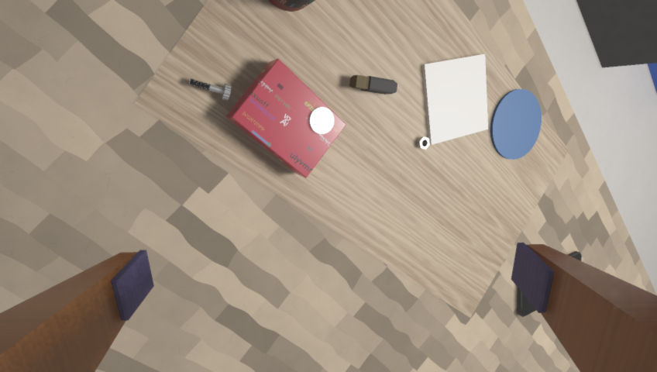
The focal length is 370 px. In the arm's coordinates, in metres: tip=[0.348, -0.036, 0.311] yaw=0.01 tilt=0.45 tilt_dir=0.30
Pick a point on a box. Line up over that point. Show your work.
Box: at (284, 118)
Where the gripper would land: (208, 156)
Gap right in the picture ≈ 0.064 m
Gap up in the picture ≈ 0.034 m
Picture right, in the arm's axes = (cos(yaw), sin(yaw)) = (cos(0.01), sin(0.01)) = (1.000, 0.010)
Picture up, in the arm's axes = (-sin(yaw), cos(yaw)) = (-0.010, 1.000)
Move = gap right × picture right + gap up × picture up = 0.064 × (1.000, 0.010) + 0.034 × (-0.010, 1.000) = (0.064, 0.035) m
New position = tip + move = (0.348, -0.036) + (0.064, 0.035) = (0.412, -0.001) m
Distance to move = √(0.064² + 0.035²) = 0.073 m
Lined up before the move (within 0.02 m)? 0.073 ≥ 0.02, so no
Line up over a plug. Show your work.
Plug: at (373, 84)
Where the gripper would land: (208, 156)
Gap right in the picture ≈ 0.164 m
Gap up in the picture ≈ 0.063 m
Picture right, in the arm's axes = (cos(yaw), sin(yaw)) = (cos(0.01), sin(0.01)) = (1.000, 0.010)
Picture up, in the arm's axes = (-sin(yaw), cos(yaw)) = (-0.010, 1.000)
Move = gap right × picture right + gap up × picture up = 0.164 × (1.000, 0.010) + 0.063 × (-0.010, 1.000) = (0.163, 0.065) m
New position = tip + move = (0.348, -0.036) + (0.163, 0.065) = (0.511, 0.029) m
Distance to move = √(0.163² + 0.065²) = 0.175 m
Lined up before the move (within 0.02 m)? 0.175 ≥ 0.02, so no
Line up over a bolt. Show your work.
Bolt: at (213, 88)
Where the gripper would land: (208, 156)
Gap right in the picture ≈ 0.008 m
Gap up in the picture ≈ 0.060 m
Picture right, in the arm's axes = (cos(yaw), sin(yaw)) = (cos(0.01), sin(0.01)) = (1.000, 0.010)
Picture up, in the arm's axes = (-sin(yaw), cos(yaw)) = (-0.010, 1.000)
Move = gap right × picture right + gap up × picture up = 0.008 × (1.000, 0.010) + 0.060 × (-0.010, 1.000) = (0.007, 0.060) m
New position = tip + move = (0.348, -0.036) + (0.007, 0.060) = (0.355, 0.024) m
Distance to move = √(0.007² + 0.060²) = 0.060 m
Lined up before the move (within 0.02 m)? 0.060 ≥ 0.02, so no
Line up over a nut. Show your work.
Nut: at (420, 142)
Where the gripper would land: (208, 156)
Gap right in the picture ≈ 0.234 m
Gap up in the picture ≈ 0.000 m
Picture right, in the arm's axes = (cos(yaw), sin(yaw)) = (cos(0.01), sin(0.01)) = (1.000, 0.010)
Picture up, in the arm's axes = (-sin(yaw), cos(yaw)) = (-0.010, 1.000)
Move = gap right × picture right + gap up × picture up = 0.234 × (1.000, 0.010) + 0.000 × (-0.010, 1.000) = (0.234, 0.002) m
New position = tip + move = (0.348, -0.036) + (0.234, 0.002) = (0.582, -0.034) m
Distance to move = √(0.234² + 0.002²) = 0.234 m
Lined up before the move (within 0.02 m)? 0.234 ≥ 0.02, so no
